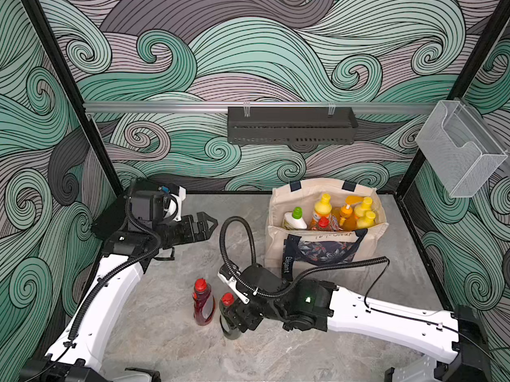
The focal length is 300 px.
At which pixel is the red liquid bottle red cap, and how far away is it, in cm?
(204, 306), 79.4 cm
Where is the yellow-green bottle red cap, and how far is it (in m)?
(323, 225), 0.891 m
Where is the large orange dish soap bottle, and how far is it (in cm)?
(347, 219), 92.6 cm
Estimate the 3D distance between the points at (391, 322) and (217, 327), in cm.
55.2
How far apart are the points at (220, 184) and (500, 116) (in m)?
0.924
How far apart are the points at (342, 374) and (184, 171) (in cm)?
90.2
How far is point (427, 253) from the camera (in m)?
1.099
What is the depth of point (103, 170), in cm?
114.8
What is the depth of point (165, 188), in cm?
69.0
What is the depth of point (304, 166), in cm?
118.6
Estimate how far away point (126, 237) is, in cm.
54.2
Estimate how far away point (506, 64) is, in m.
0.773
